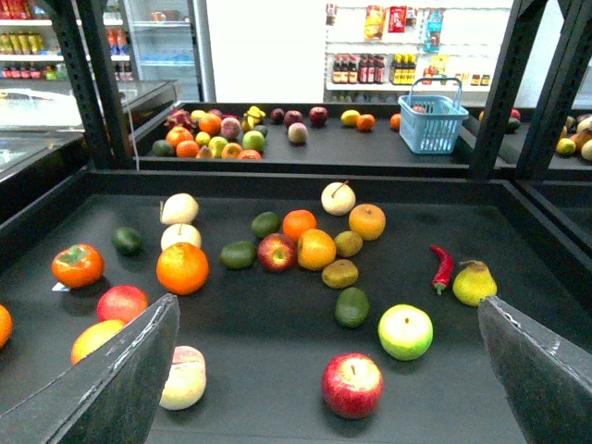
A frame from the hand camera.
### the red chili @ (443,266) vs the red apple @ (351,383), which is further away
The red chili

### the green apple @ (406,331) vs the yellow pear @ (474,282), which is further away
The yellow pear

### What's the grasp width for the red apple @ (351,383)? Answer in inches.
3.1 in

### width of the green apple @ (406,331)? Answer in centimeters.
8.6 cm

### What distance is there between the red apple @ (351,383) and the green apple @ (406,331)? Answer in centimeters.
13.7 cm

